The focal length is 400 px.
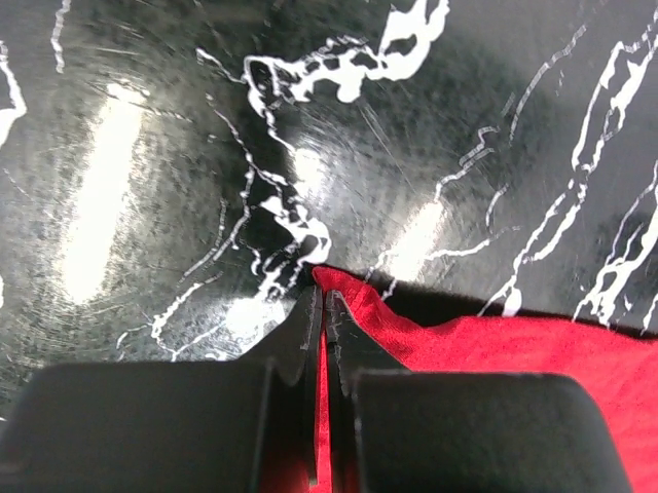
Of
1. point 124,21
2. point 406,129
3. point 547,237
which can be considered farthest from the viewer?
point 547,237

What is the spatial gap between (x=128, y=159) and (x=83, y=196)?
1.8cm

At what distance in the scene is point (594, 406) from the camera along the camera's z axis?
33 mm

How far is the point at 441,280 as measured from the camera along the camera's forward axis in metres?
0.166

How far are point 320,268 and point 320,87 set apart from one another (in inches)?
2.46

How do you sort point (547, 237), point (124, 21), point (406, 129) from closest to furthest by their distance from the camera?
point (124, 21), point (406, 129), point (547, 237)

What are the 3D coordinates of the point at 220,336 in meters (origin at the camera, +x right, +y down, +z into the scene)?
(-0.042, 0.033, 0.152)

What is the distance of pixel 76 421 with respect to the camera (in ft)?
0.101

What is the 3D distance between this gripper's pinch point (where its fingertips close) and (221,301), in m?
0.038

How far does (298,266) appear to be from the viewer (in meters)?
0.147

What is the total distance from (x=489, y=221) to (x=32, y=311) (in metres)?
0.168

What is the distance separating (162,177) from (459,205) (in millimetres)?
105

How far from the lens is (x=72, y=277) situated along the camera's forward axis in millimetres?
129

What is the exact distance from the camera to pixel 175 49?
11.0cm

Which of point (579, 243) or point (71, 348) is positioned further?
point (579, 243)

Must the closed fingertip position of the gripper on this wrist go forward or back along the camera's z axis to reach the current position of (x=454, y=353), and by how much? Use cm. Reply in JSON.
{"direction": "forward", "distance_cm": 2.8}

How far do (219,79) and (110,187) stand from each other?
0.152ft

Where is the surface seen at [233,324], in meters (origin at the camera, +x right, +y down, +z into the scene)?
(-0.036, 0.028, 0.151)

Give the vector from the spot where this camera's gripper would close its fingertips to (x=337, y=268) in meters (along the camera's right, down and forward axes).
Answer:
(0.005, -0.012, 0.003)

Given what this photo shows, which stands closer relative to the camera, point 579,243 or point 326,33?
point 326,33

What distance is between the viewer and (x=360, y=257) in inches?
5.98

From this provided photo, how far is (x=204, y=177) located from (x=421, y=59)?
0.079 meters

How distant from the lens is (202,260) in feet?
0.451

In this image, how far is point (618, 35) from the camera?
140 millimetres

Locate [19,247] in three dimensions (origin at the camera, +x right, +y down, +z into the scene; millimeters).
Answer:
(-95, -1, 121)

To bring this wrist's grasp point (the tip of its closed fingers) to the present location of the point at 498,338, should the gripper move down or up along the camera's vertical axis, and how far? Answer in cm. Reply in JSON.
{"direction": "down", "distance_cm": 2.1}

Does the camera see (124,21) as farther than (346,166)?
No
